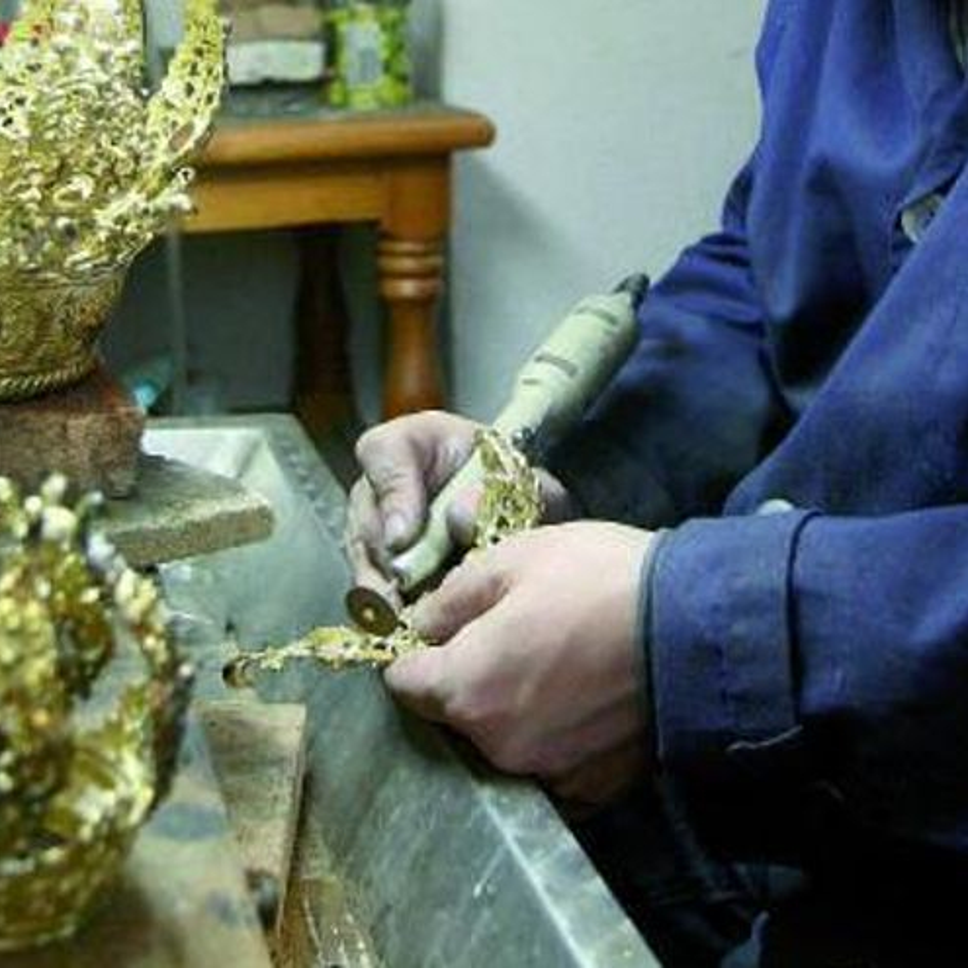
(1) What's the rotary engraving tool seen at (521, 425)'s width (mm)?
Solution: 26 mm.
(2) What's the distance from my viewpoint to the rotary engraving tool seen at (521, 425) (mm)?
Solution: 1437 mm.
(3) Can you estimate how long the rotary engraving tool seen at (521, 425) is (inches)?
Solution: 7.9 in.
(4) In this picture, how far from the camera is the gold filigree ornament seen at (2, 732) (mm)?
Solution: 1016 mm.
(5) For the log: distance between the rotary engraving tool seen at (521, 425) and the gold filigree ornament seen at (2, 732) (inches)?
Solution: 18.3 in.
